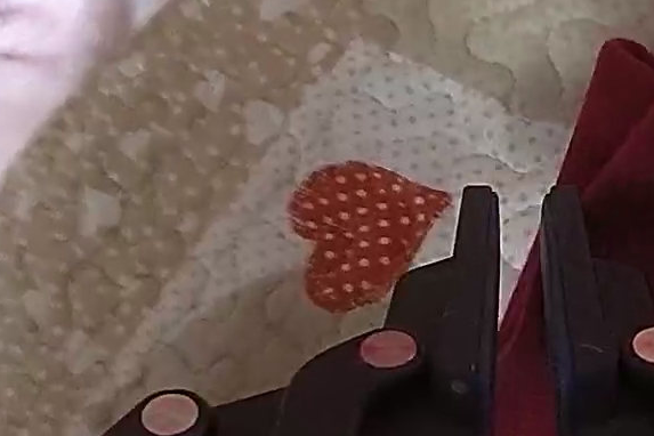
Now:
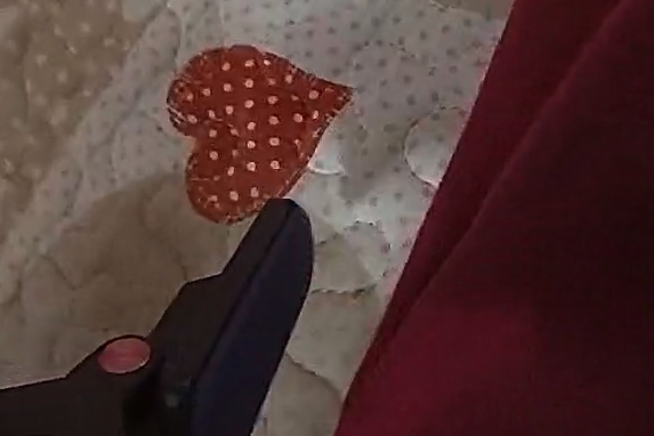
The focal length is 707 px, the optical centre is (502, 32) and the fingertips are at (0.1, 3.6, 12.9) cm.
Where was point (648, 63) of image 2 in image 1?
out of view
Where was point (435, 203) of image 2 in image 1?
[517, 281]
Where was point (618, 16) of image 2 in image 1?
out of view
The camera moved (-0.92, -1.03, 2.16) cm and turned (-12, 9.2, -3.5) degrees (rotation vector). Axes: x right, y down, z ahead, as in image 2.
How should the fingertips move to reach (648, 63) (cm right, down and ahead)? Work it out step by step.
Match in image 1: out of view, so can't triangulate
Depth ≈ 11.0 cm
Right of the camera = (x − centre x) × depth / focal length = (648 − 502) × 11.0 / 707 = 2.3 cm
Down from the camera = (y − centre y) × depth / focal length = (63 − 32) × 11.0 / 707 = 0.5 cm
From the fingertips = (right, down, depth) − fingertips = (2.3, 0.5, 11.0) − (0.1, 3.6, 12.9) = (2.2, -3.1, -1.9) cm
Is that point where the fingertips would close? no
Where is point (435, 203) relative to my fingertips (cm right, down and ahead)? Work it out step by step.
Match in image 1: (517, 281)
Lens distortion: too large to triangulate
Depth ≈ 12.2 cm
Right of the camera = (x − centre x) × depth / focal length = (435 − 502) × 12.2 / 707 = -1.2 cm
Down from the camera = (y − centre y) × depth / focal length = (203 − 32) × 12.2 / 707 = 3.0 cm
From the fingertips = (right, down, depth) − fingertips = (-1.2, 3.0, 12.2) − (0.1, 3.6, 12.9) = (-1.3, -0.6, -0.7) cm
Is that point where the fingertips would close? yes
